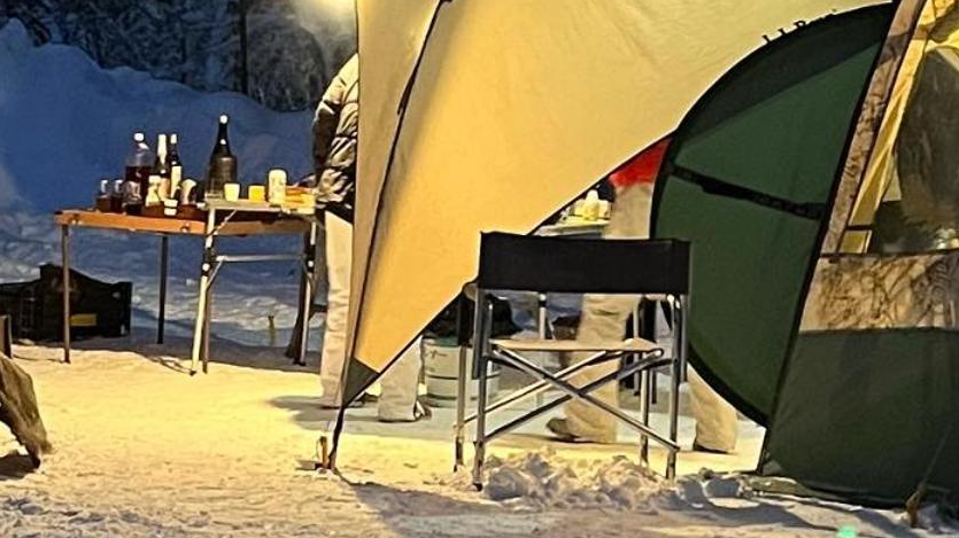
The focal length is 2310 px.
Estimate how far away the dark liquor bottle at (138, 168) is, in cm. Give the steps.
Edge pixels: (143, 132), (131, 213)
Physical size ≈ 33.9 cm
Size in the image = √((143 − 131)² + (213 − 132)²) = 82 px
Distance = focal length × physical size ÷ size in the image = 2310 × 33.9 ÷ 82 = 955.0 cm
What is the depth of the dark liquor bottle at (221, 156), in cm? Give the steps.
Edge pixels: (227, 116), (212, 196)
Physical size ≈ 33.4 cm
Size in the image = √((227 − 212)² + (196 − 116)²) = 81 px
Distance = focal length × physical size ÷ size in the image = 2310 × 33.4 ÷ 81 = 952.5 cm
